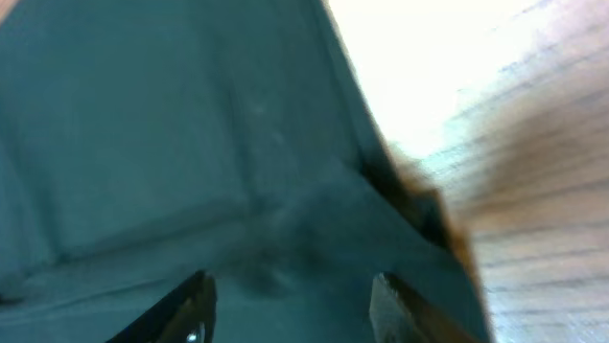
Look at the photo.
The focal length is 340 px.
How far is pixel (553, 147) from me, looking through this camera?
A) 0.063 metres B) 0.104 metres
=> B
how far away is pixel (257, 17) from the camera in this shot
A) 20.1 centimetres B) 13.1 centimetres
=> B
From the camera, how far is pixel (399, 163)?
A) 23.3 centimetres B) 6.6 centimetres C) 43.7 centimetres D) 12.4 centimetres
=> D
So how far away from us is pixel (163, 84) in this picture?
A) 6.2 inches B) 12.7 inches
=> A
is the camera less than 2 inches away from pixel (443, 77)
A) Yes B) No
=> B
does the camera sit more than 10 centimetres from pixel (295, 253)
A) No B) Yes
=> B
